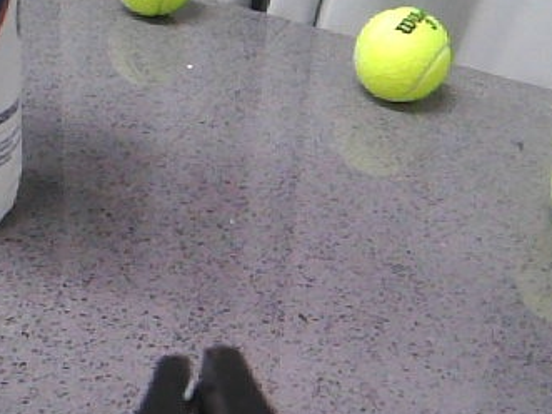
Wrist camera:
Okay, the surface at (522, 131) versus the surface at (547, 269): which one's closer to the camera? Answer in JSON.
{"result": "surface at (547, 269)"}
Okay, the surface at (354, 207) versus the surface at (494, 92): which one's closer to the camera? Answer in JSON.
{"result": "surface at (354, 207)"}
Okay, the surface at (329, 147) versus the surface at (184, 15): which one's closer to the camera? Answer in JSON.
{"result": "surface at (329, 147)"}
